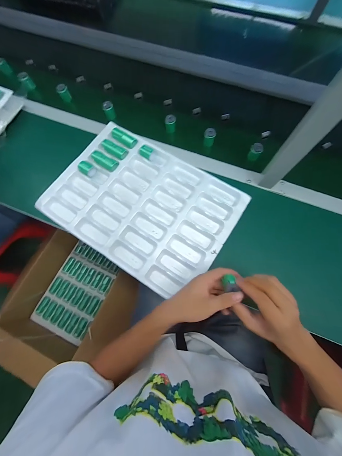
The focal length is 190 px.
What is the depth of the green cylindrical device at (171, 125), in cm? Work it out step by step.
Edge pixels: (170, 114), (170, 133)
Actual size ≈ 5.7 cm
Size in pixels = 133 - 114 = 19 px
Depth = focal length · actual size / size in pixels = 190 · 5.7 / 19 = 57.0 cm
